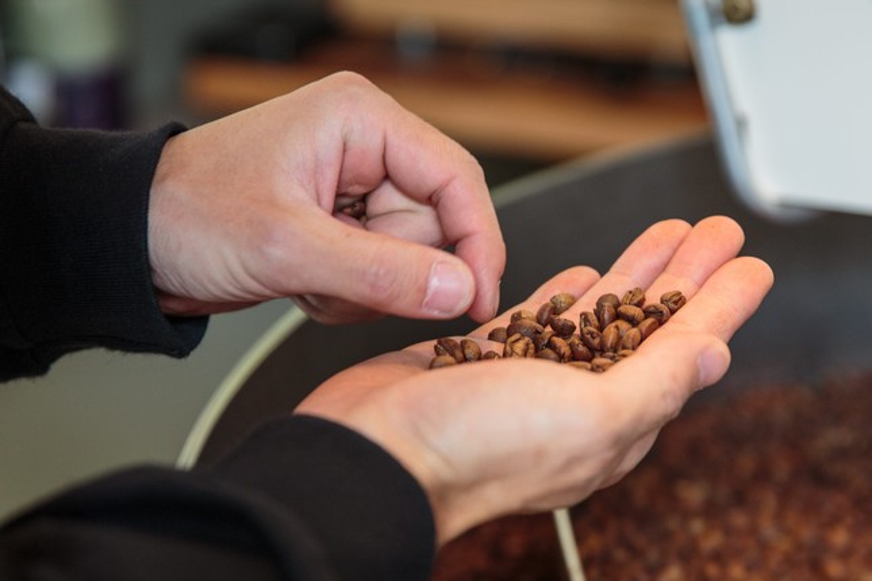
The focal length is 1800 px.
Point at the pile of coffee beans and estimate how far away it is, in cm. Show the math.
Pixel: (568, 334)
Edges: (430, 361), (682, 307)
Span in pixels = sqrt((682 - 430)^2 + (361 - 307)^2) = 258 px
Real span: about 9.0 cm
Distance from the camera = focal length * real span / span in pixels = 1800 * 9.0 / 258 = 62.8 cm
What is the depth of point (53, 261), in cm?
65.1
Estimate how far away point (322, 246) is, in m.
0.604
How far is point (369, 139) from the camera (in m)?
0.657
